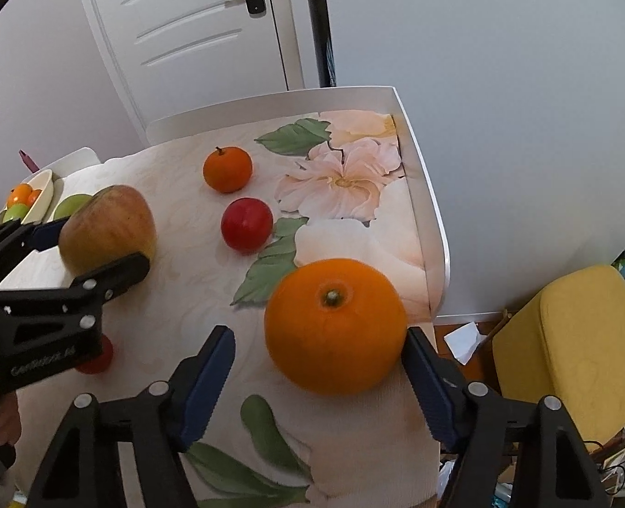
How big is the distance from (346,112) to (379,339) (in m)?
0.215

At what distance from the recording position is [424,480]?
82 millimetres

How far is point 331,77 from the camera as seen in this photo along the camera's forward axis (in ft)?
0.920

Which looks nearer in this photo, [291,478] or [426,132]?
[291,478]

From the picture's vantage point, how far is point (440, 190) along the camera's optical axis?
407 mm

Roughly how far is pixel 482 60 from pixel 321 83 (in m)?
0.198

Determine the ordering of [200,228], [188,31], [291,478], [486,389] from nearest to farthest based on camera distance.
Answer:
[486,389] < [291,478] < [200,228] < [188,31]

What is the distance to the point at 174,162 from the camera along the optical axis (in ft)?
0.830

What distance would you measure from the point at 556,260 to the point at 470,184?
0.415 meters

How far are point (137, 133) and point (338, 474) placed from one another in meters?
1.557

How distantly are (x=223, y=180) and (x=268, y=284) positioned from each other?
0.090 meters

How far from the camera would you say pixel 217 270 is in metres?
0.165

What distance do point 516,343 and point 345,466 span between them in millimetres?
630

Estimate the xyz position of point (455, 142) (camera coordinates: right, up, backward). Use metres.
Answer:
(0.194, 0.152, -0.329)

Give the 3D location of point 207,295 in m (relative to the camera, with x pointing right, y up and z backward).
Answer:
(-0.061, -0.024, -0.155)

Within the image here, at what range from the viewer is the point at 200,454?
0.101 m

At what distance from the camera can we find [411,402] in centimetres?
10.5

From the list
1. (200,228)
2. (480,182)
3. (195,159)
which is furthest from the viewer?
(480,182)

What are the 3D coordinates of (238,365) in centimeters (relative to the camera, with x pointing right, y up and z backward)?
(-3.6, -5.4, -12.8)

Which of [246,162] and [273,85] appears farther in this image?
[273,85]

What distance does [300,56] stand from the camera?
0.258m

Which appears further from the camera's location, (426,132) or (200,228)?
(426,132)

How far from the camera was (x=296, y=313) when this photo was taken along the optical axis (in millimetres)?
96
